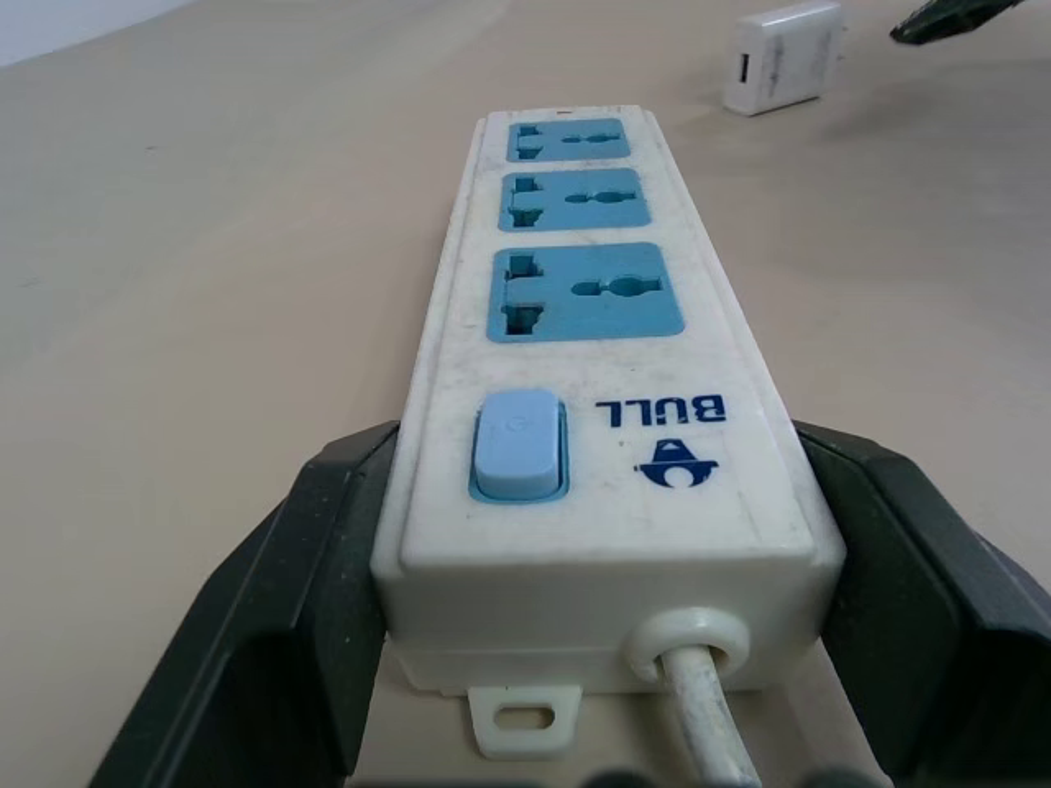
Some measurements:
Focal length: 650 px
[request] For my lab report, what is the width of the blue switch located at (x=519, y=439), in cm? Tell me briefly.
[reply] The blue switch located at (x=519, y=439) measures 1.1 cm across.
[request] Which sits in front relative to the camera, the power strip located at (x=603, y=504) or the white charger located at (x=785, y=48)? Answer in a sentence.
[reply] The nearer to the camera, of the power strip located at (x=603, y=504) and the white charger located at (x=785, y=48), is the power strip.
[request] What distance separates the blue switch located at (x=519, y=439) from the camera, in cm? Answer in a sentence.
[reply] The camera sees the blue switch located at (x=519, y=439) at a depth of 8.4 cm.
